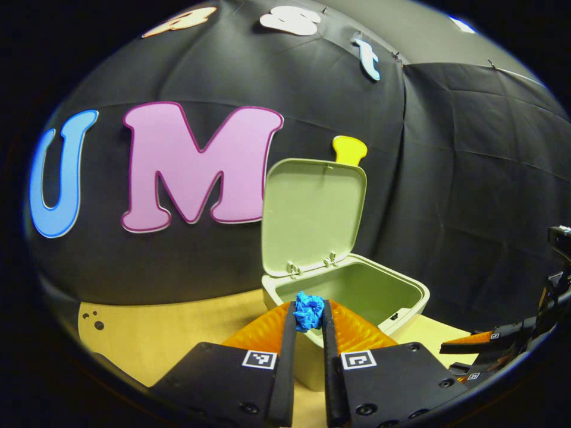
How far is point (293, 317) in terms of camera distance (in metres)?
0.109

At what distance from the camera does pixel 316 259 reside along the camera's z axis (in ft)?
1.009

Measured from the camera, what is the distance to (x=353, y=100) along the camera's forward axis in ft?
1.470

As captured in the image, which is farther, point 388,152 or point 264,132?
point 388,152

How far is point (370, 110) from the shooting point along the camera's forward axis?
48.7 cm

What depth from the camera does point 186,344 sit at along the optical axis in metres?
0.329

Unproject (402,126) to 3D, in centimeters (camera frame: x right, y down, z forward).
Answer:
(45.9, -41.1, 58.8)

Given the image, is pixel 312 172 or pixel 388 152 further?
pixel 388 152

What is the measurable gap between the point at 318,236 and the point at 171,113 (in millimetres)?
407

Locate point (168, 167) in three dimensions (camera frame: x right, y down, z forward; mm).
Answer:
(-248, -111, 334)

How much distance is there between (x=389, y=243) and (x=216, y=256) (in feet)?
2.045

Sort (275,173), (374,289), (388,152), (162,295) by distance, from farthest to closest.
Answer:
(388,152) → (162,295) → (374,289) → (275,173)

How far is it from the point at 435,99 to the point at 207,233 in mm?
934

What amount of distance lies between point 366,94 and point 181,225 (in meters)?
0.676

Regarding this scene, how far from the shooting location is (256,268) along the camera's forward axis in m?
0.545

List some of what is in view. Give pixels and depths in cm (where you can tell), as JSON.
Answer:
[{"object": "stand", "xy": [565, 241]}, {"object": "blue crumpled paper", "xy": [307, 316], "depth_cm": 11.2}]

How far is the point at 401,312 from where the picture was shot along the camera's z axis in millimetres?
173

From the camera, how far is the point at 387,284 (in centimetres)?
25.7
